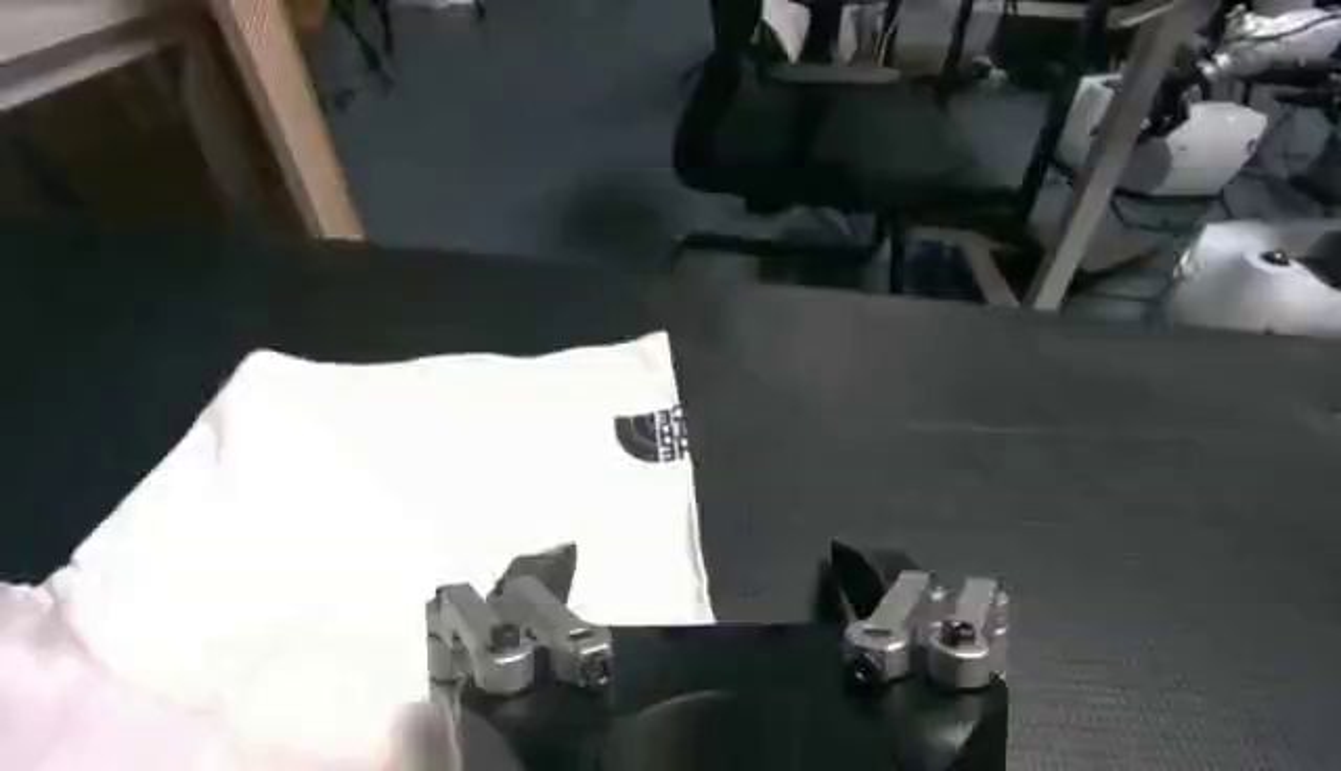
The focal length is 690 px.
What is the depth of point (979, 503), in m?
0.246
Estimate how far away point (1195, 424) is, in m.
0.280
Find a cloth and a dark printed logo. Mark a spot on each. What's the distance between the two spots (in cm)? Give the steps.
Cloth: at (422, 482), depth ~ 24.6 cm
Dark printed logo: at (654, 432), depth ~ 26.9 cm
Gap in the image plane ~ 8.5 cm
Depth gap = 26.9 - 24.6 = 2.3 cm
Distance = sqrt(gap in the image plane**2 + depth gap**2) = sqrt(8.5**2 + 2.3**2) = 8.8 cm
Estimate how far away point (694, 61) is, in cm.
342.4
